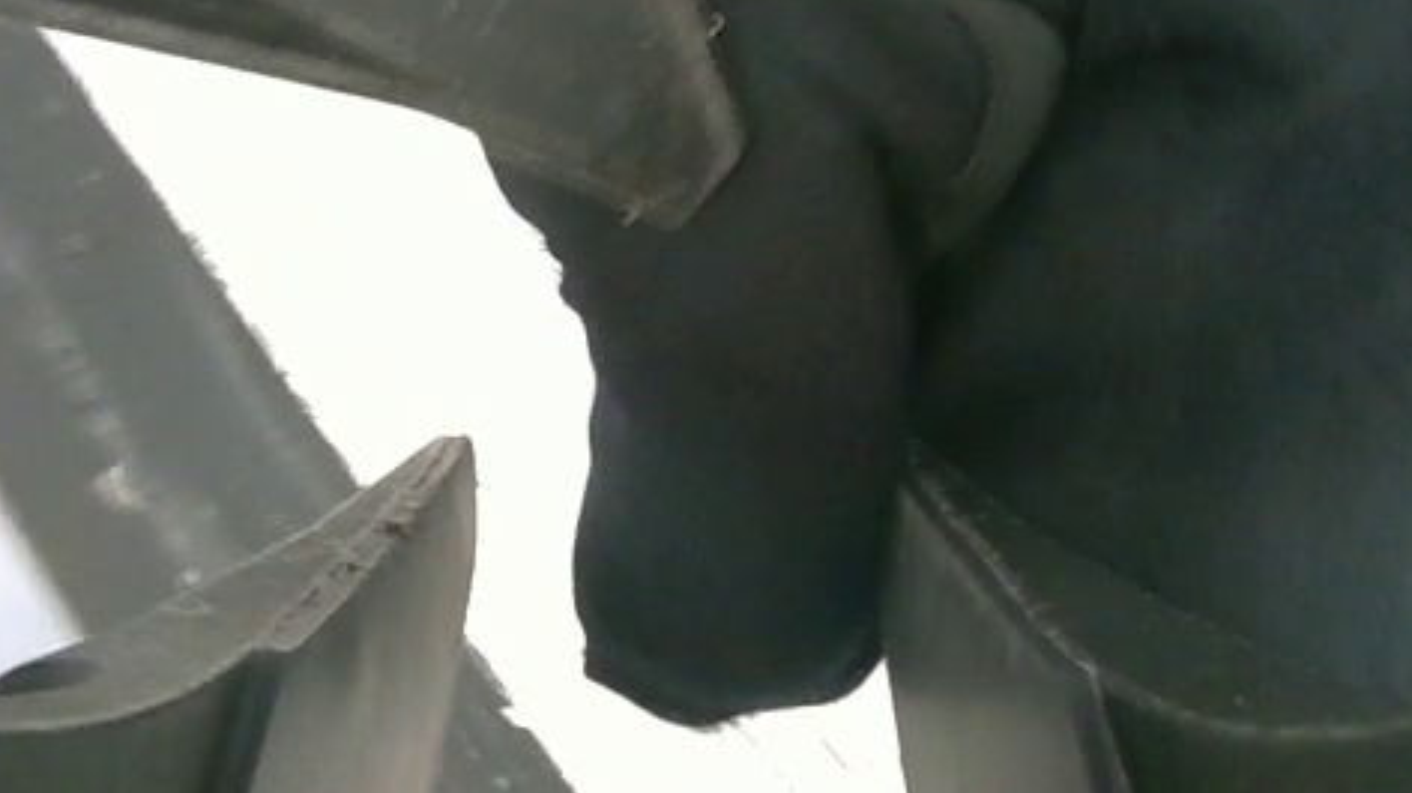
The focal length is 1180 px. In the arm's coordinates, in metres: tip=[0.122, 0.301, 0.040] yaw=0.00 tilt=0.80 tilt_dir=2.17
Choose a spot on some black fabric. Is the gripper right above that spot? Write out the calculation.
Black fabric: at (1284, 336)
Going straight down, the gripper lands at: (672, 463)
Gap right in the picture: about 0.067 m
Gap up in the picture: about 0.025 m
Picture right, in the arm's axes = (cos(yaw), sin(yaw)) = (cos(0.00), sin(0.00)) = (1.000, 0.000)
Picture up, in the arm's axes = (-sin(yaw), cos(yaw)) = (0.000, 1.000)
Move = gap right * picture right + gap up * picture up = 0.067 * (1.000, 0.000) + 0.025 * (0.000, 1.000) = (0.067, 0.025) m
Target = tip + move = (0.122, 0.301) + (0.067, 0.025) = (0.189, 0.326) m
Length of the move = sqrt(0.067^2 + 0.025^2) = 0.072 m
Lined up (within 0.02 m)? 0.072 >= 0.02, so no
